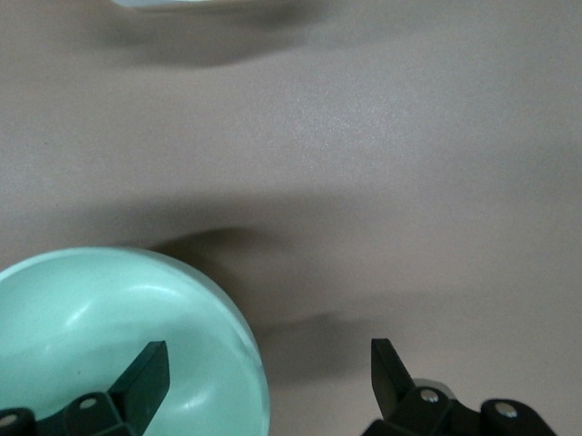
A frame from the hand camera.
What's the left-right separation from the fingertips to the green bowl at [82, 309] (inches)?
left by 3.7 in
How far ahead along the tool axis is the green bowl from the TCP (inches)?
0.4 in
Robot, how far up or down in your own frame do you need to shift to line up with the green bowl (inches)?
up by 0.6 in
